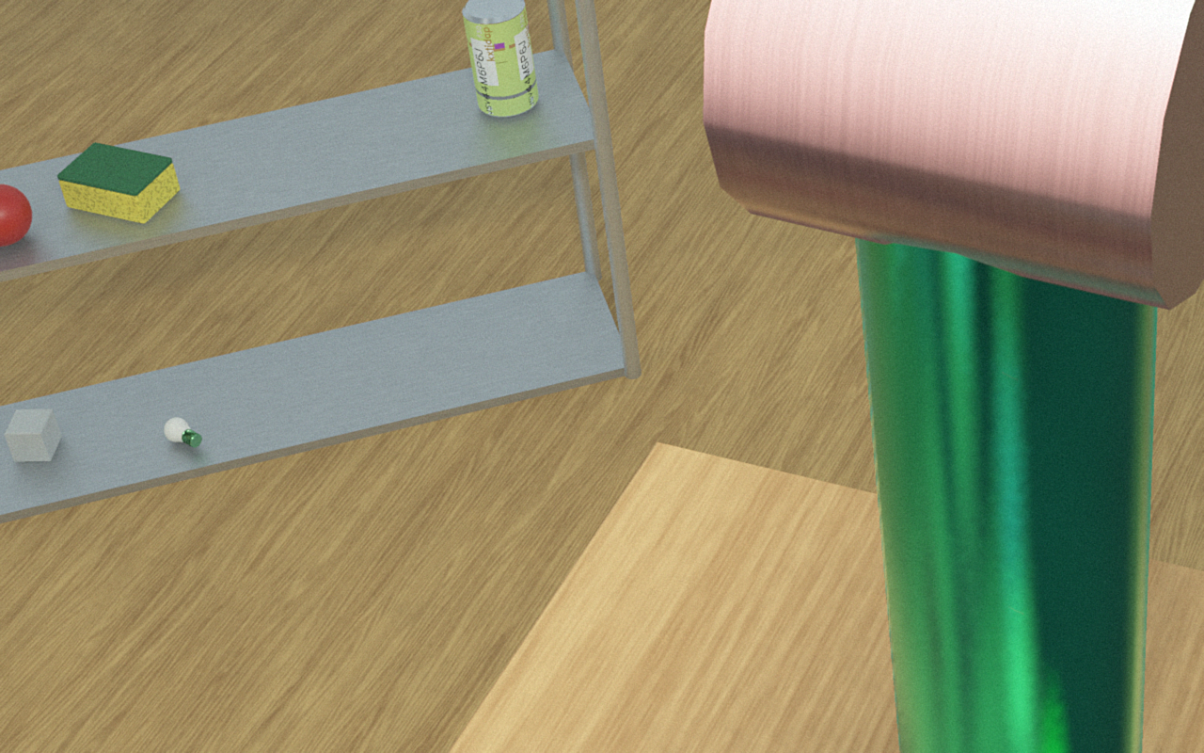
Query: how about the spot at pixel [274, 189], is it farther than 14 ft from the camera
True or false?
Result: false
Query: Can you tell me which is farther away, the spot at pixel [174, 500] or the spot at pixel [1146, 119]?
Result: The spot at pixel [174, 500], by depth.
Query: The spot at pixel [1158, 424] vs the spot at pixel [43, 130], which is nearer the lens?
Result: The spot at pixel [1158, 424] is nearer.
